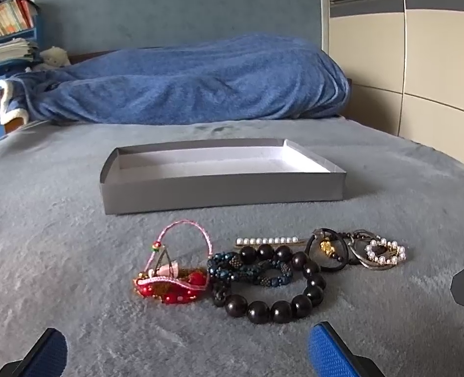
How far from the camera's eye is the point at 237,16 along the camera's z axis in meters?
1.820

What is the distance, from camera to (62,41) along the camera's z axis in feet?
4.952

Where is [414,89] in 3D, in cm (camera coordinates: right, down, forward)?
(100.9, -58.5, 137.8)

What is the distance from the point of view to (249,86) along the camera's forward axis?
1155mm

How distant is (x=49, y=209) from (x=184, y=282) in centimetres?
23.6

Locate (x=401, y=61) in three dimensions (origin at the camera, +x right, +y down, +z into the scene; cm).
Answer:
(97.8, -76.2, 142.8)

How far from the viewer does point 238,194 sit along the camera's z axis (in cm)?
33.2

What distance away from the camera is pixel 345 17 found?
1.796 metres

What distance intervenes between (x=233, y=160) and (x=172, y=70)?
0.870 metres

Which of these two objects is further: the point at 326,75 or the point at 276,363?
the point at 326,75

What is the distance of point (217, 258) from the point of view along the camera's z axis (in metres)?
0.217

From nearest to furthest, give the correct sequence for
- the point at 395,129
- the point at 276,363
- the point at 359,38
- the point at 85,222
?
1. the point at 276,363
2. the point at 85,222
3. the point at 395,129
4. the point at 359,38

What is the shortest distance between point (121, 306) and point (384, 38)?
1955 mm

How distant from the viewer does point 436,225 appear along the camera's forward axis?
1.065ft

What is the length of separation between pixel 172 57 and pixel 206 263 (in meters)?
1.241

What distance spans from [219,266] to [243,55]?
4.056 ft

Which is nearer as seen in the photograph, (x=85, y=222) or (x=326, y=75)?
(x=85, y=222)

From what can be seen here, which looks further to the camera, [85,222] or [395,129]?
[395,129]

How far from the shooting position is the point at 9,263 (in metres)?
0.211

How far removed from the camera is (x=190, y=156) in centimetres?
49.1

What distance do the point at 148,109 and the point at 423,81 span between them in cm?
138.2

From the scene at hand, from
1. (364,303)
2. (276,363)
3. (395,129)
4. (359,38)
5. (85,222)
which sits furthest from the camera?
(359,38)

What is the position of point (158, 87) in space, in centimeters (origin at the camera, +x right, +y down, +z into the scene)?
(-25.9, -38.7, 106.8)
